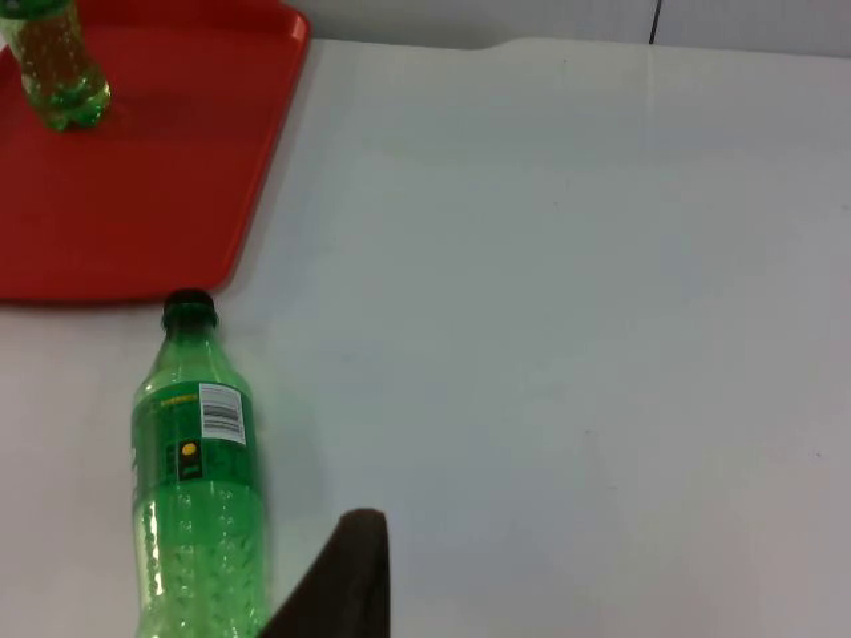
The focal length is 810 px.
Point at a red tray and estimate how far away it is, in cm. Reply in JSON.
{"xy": [125, 209], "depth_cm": 57.2}
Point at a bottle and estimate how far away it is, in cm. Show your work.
Pixel: (196, 492)
Opposite edges: (133, 466), (255, 462)
Span in the image = sqrt((255 - 133)^2 + (466 - 462)^2) = 122 px
Actual span: about 5.7 cm
Depth = focal length * actual span / span in the image = 810 * 5.7 / 122 = 37.8 cm
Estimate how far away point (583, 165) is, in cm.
60.3
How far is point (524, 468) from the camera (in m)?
0.441
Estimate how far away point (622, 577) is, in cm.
40.2
